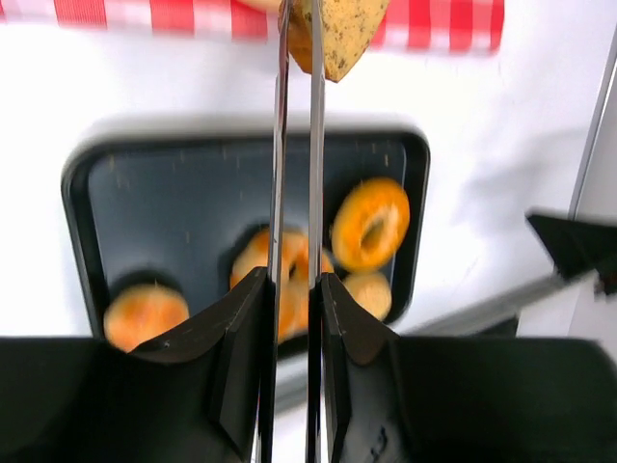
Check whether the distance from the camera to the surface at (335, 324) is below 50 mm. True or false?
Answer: false
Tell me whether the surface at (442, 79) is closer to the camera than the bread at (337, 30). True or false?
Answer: false
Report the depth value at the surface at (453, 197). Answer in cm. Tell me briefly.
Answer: The z-distance from the camera to the surface at (453, 197) is 47.8 cm.
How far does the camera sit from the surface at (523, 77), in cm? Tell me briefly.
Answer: The range from the camera to the surface at (523, 77) is 46.9 cm.
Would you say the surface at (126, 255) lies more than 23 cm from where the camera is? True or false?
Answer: true
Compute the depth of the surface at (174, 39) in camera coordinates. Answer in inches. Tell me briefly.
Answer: From where the picture was taken, the surface at (174, 39) is about 10.9 in away.
